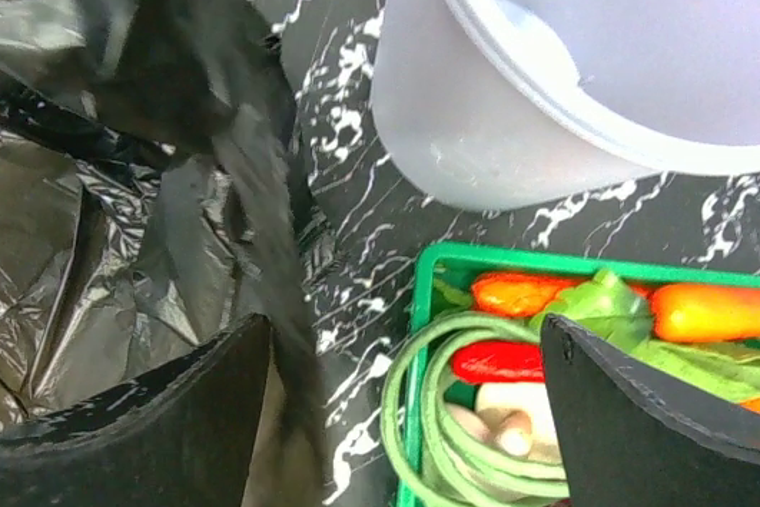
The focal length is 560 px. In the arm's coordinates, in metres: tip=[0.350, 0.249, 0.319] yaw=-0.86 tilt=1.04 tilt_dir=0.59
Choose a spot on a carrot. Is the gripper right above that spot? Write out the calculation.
Carrot: at (696, 314)
Spot straight below the gripper: (331, 339)
Gap right in the picture ≈ 0.267 m
Gap up in the picture ≈ 0.017 m
Picture right, in the arm's axes = (cos(yaw), sin(yaw)) = (cos(-0.86), sin(-0.86)) = (0.652, -0.758)
Picture up, in the arm's axes = (-sin(yaw), cos(yaw)) = (0.758, 0.652)
Move = gap right × picture right + gap up × picture up = 0.267 × (0.652, -0.758) + 0.017 × (0.758, 0.652) = (0.187, -0.191) m
Target = tip + move = (0.350, 0.249) + (0.187, -0.191) = (0.537, 0.058) m
Distance to move = √(0.187² + (-0.191)²) = 0.267 m
Lined up (within 0.02 m)? 0.267 ≥ 0.02, so no
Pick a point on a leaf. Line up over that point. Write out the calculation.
Leaf: at (737, 373)
Spot straight below the gripper: (331, 339)
Gap right in the picture ≈ 0.308 m
Gap up in the picture ≈ -0.028 m
Picture right, in the arm's axes = (cos(yaw), sin(yaw)) = (cos(-0.86), sin(-0.86)) = (0.652, -0.758)
Picture up, in the arm's axes = (-sin(yaw), cos(yaw)) = (0.758, 0.652)
Move = gap right × picture right + gap up × picture up = 0.308 × (0.652, -0.758) + (-0.028) × (0.758, 0.652) = (0.180, -0.252) m
Target = tip + move = (0.350, 0.249) + (0.180, -0.252) = (0.530, -0.003) m
Distance to move = √(0.180² + (-0.252)²) = 0.310 m
Lined up before the move (within 0.02 m)? 0.310 ≥ 0.02, so no
